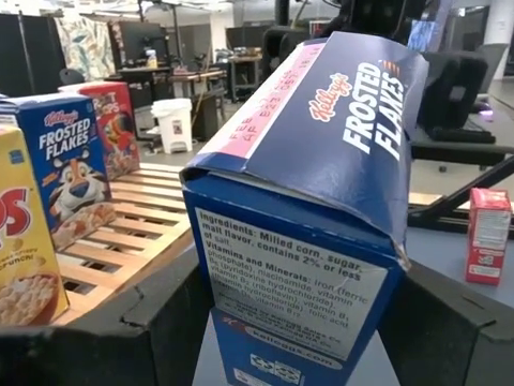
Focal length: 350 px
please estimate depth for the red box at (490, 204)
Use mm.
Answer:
Its depth is about 465 millimetres.
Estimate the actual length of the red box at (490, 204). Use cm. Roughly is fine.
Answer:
It's 13 centimetres long.
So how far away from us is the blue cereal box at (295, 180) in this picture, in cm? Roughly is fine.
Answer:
About 7 centimetres from the camera.
